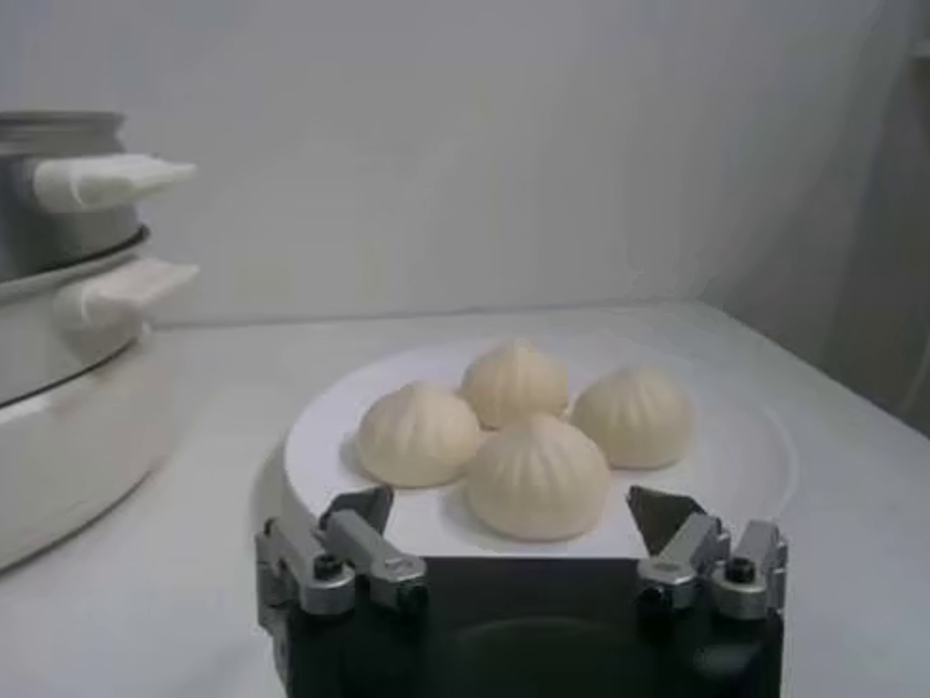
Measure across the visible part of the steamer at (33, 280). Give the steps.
Real size ≈ 22.5 cm
Endpoints: (33, 112), (33, 554)
Size in the image = 554 − 112 = 442 px
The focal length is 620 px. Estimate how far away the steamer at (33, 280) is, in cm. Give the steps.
Depth = focal length × real size / size in the image = 620 × 22.5 / 442 = 31.6 cm
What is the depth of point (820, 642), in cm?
27.2
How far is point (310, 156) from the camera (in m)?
0.637
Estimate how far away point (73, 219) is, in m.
0.319
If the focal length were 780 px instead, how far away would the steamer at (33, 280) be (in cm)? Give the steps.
Depth = focal length × real size / size in the image = 780 × 22.5 / 442 = 39.7 cm
